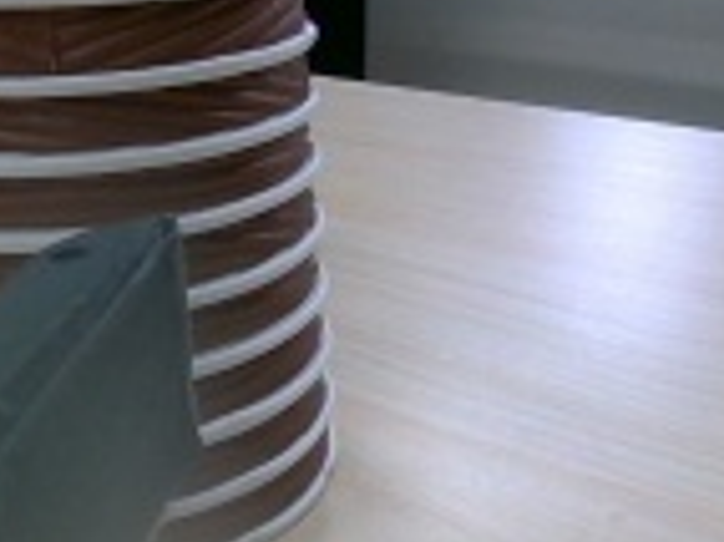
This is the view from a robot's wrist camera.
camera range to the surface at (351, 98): 61.5 centimetres
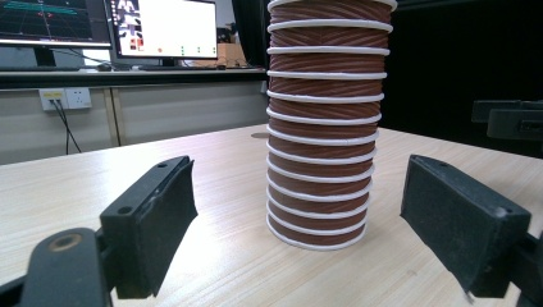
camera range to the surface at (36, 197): 28.9 centimetres
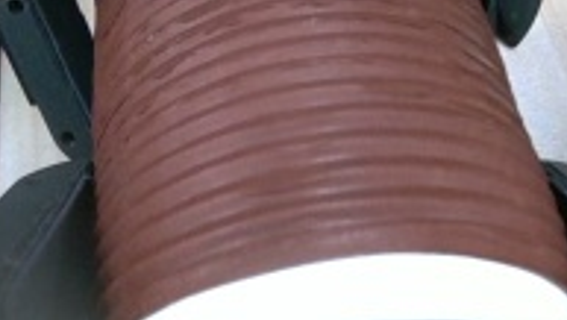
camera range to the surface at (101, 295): 7.2 centimetres
